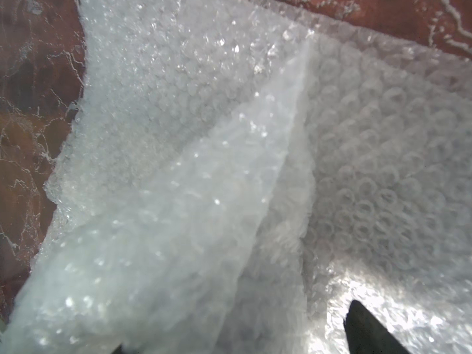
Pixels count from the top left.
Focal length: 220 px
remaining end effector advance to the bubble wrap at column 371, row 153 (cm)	4.8
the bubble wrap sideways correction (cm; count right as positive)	5.7
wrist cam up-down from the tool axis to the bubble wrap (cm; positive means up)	5.0
